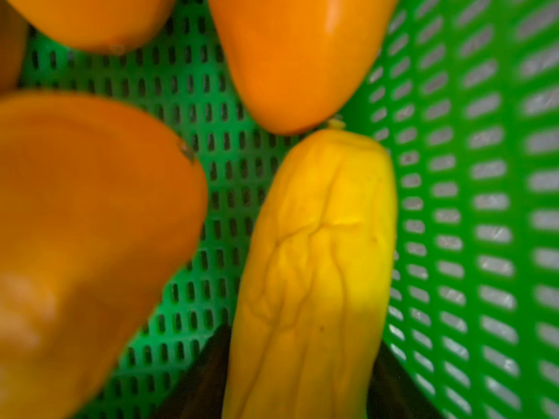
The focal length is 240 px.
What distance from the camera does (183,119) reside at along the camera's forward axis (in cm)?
12.5

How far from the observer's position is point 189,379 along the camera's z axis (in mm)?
73

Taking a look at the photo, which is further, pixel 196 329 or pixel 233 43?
pixel 196 329

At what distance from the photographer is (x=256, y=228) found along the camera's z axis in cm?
8.3

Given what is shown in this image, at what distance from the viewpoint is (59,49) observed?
11.9 cm

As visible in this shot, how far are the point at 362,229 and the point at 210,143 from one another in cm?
9.2

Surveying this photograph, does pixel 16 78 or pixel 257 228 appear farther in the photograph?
pixel 16 78

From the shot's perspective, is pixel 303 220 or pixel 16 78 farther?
pixel 16 78

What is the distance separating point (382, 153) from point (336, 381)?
2.63 inches

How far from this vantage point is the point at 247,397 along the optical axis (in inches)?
2.70

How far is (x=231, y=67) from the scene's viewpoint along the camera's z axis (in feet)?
0.26

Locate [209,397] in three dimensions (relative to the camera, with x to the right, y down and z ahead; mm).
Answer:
(-20, 51, 71)

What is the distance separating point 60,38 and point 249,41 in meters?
0.08

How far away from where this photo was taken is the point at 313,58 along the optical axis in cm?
6.3

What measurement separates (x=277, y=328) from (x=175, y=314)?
0.270 feet

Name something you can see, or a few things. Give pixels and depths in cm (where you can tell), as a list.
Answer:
- green basket [509, 217]
- yellow mango [313, 272]: 7.1 cm

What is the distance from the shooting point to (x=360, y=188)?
0.07 metres

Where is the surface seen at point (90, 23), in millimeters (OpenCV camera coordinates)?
(-64, -59, 83)
